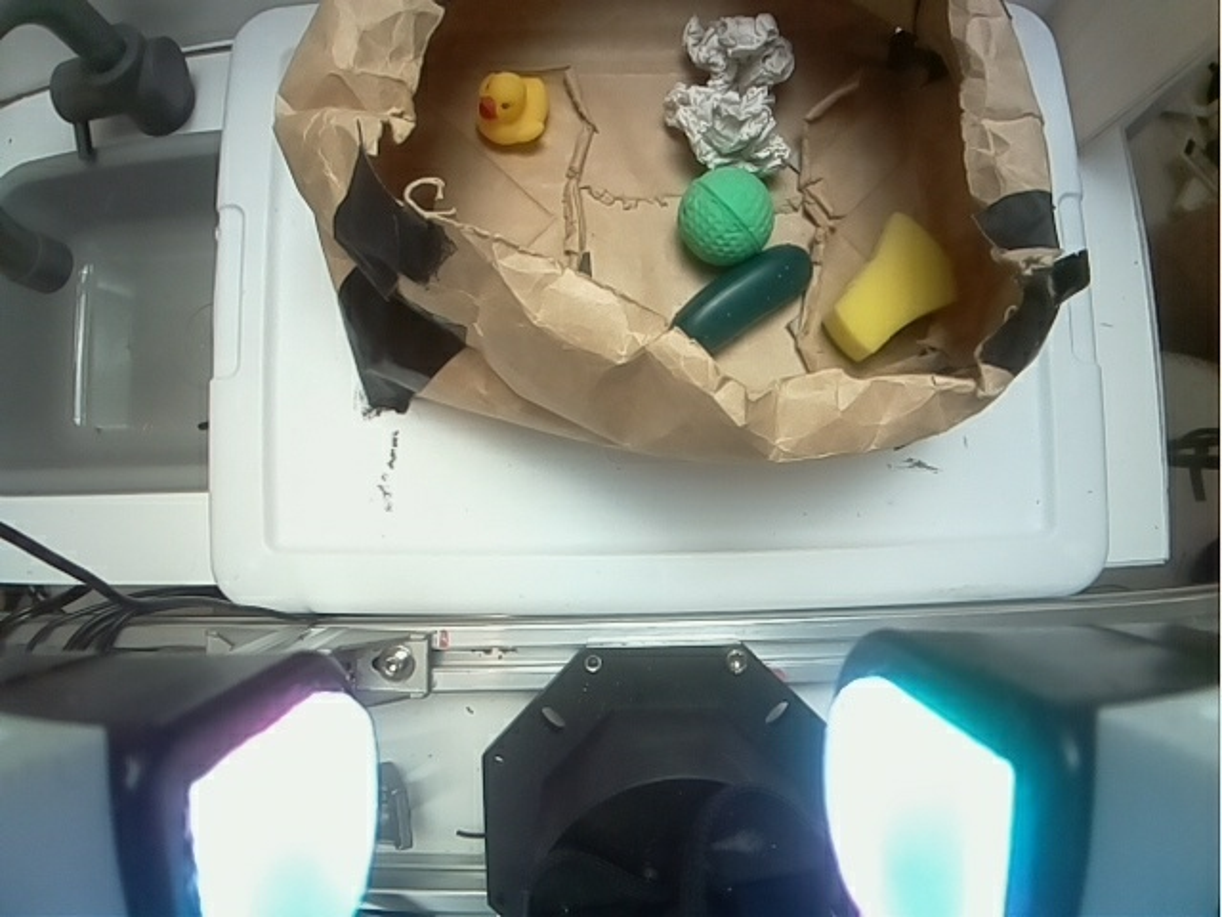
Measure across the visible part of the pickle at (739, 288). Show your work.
True size: about 2.6 cm
Edges: (727, 270), (761, 321)
Size in pixels = sqrt((761 - 727)^2 + (321 - 270)^2) = 61 px
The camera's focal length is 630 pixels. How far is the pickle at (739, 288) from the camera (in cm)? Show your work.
Depth = focal length * true size / size in pixels = 630 * 2.6 / 61 = 26.9 cm
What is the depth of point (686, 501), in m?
0.262
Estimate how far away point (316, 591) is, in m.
0.261
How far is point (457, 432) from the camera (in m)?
0.266
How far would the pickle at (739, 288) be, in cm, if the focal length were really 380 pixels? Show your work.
Depth = focal length * true size / size in pixels = 380 * 2.6 / 61 = 16.2 cm
